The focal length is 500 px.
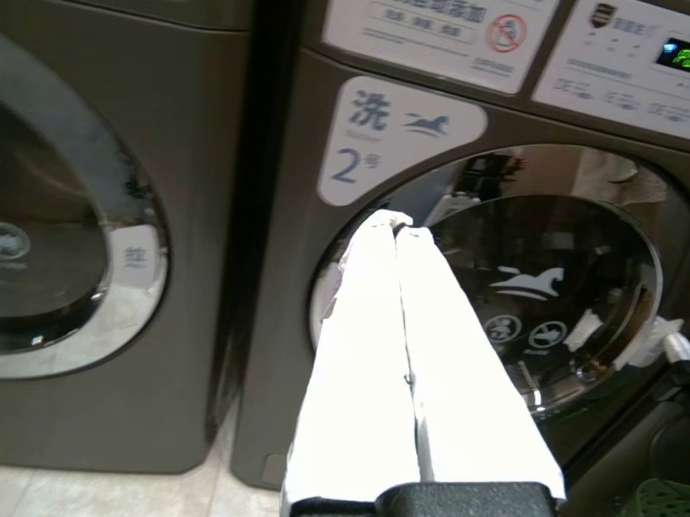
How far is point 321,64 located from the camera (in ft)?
1.60

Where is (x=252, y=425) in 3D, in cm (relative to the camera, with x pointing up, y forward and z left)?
(-30.0, 88.2, 16.4)

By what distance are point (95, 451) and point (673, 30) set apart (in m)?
1.04

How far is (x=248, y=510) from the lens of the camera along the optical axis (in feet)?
3.21

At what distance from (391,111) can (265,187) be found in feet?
0.67

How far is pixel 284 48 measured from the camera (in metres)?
0.52

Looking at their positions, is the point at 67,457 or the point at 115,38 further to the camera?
the point at 67,457

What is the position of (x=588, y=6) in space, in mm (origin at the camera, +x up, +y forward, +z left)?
(224, 436, -216)

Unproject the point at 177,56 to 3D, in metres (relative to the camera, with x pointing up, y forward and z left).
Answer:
(0.195, 0.479, 0.161)

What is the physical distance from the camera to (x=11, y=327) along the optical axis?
70.3cm

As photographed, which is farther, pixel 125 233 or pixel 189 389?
pixel 189 389

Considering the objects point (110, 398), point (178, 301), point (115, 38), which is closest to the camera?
point (115, 38)

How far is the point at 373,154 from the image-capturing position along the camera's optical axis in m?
0.54

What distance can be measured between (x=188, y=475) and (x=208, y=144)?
29.73 inches

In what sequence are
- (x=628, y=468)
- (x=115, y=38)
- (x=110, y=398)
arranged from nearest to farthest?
(x=115, y=38) < (x=110, y=398) < (x=628, y=468)

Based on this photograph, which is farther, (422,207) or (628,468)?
(628,468)

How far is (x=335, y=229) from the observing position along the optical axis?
0.61 metres

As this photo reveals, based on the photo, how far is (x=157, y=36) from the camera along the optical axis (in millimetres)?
467

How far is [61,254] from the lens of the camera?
62.0cm

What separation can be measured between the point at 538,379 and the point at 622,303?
18.9 cm

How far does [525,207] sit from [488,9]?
238mm

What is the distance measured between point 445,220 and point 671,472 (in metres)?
0.80

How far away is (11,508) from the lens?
89.7 centimetres
